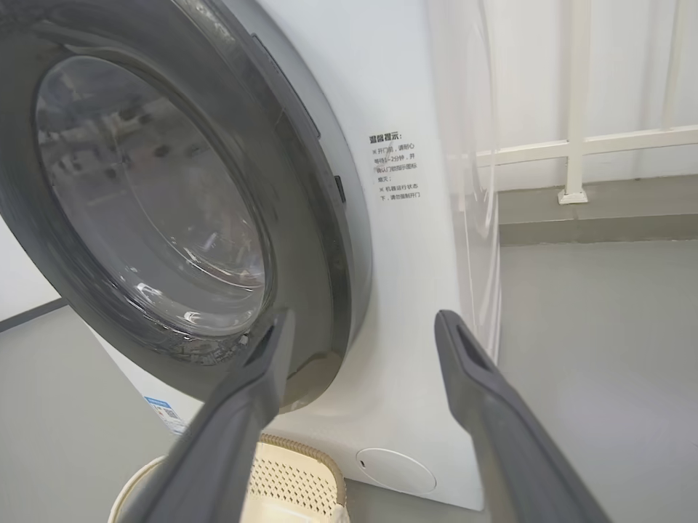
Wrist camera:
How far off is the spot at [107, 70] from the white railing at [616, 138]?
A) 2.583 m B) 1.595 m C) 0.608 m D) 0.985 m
D
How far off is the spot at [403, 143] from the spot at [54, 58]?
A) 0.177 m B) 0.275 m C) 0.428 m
B
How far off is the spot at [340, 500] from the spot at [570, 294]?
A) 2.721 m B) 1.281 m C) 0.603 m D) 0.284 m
C
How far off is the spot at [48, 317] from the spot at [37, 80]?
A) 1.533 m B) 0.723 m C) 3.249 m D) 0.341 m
A
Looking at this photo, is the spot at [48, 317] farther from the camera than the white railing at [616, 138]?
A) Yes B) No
A
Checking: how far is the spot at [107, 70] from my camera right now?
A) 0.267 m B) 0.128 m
A
